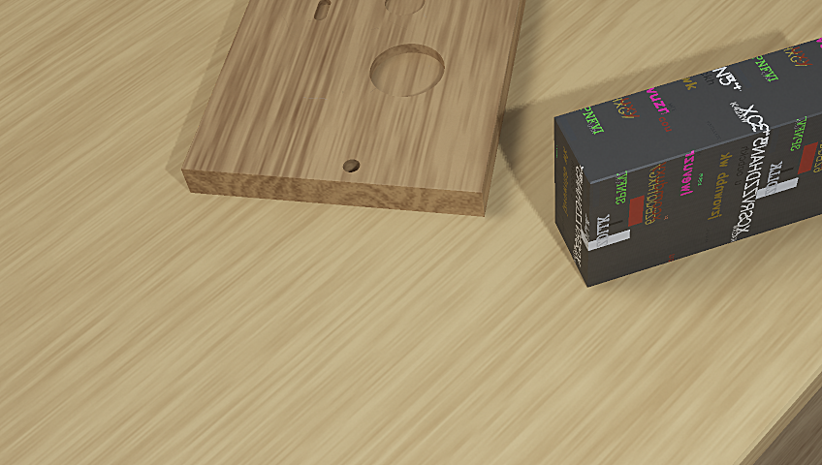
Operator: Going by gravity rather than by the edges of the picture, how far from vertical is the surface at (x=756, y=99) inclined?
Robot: Approximately 90 deg
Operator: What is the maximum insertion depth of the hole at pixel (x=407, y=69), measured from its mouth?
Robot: Approximately 0.8 centimetres
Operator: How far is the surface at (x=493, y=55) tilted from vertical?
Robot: Approximately 90 deg
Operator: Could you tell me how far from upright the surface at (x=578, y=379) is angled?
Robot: Approximately 90 deg
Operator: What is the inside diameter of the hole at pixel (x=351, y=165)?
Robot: Approximately 1.1 centimetres
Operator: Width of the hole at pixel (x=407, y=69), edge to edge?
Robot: Approximately 4.9 centimetres
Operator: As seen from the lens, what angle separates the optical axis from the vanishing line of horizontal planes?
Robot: Approximately 52 deg
